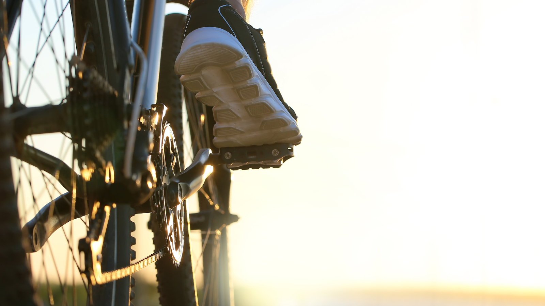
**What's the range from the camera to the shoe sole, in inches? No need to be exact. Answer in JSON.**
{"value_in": 35}

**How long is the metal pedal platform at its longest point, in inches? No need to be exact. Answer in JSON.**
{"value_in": 4}

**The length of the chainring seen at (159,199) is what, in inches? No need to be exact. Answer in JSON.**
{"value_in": 7}

